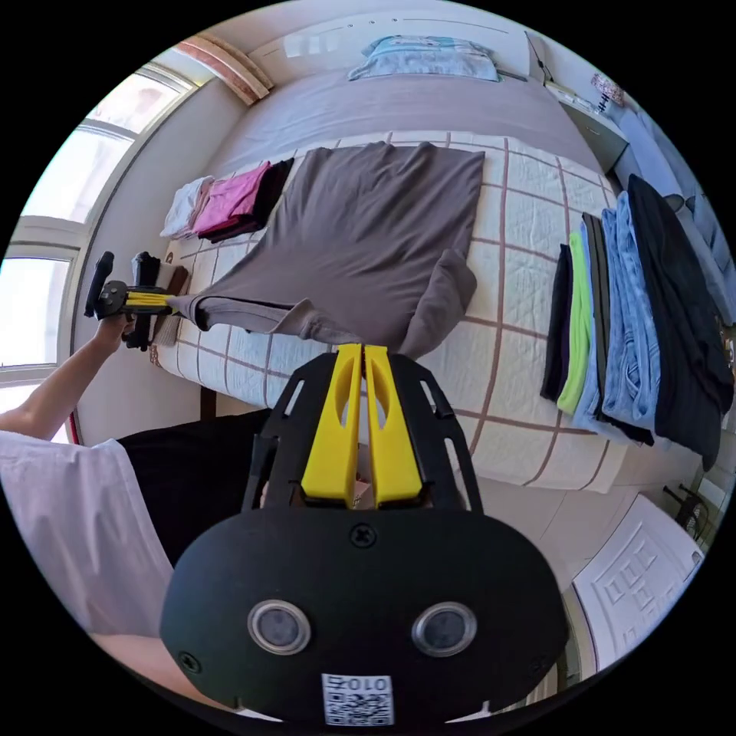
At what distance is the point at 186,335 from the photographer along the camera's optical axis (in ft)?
2.207

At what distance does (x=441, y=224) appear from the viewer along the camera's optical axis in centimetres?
40.1

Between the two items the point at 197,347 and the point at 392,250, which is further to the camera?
the point at 197,347

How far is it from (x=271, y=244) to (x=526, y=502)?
165.5cm

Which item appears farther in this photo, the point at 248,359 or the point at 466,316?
the point at 248,359

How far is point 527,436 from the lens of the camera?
14.69 inches

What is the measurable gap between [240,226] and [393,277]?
0.555 m

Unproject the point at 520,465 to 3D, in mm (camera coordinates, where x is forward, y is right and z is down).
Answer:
(381, 340, 199)

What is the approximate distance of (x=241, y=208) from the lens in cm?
47.0

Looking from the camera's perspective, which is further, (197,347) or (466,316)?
(197,347)

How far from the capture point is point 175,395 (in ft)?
3.773

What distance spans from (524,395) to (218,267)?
100.8cm

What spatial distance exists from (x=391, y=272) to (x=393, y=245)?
0.070 meters

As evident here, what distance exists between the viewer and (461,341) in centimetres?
41.3

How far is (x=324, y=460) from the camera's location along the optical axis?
0.220 feet

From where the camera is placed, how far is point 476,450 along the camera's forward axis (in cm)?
41.3

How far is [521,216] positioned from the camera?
0.347m

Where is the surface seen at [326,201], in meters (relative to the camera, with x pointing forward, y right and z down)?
(0.475, -0.116, -0.486)

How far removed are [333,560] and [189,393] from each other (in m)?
1.782

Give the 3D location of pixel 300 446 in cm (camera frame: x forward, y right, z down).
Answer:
(7.0, -2.4, 2.5)

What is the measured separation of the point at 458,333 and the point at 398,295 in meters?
0.146
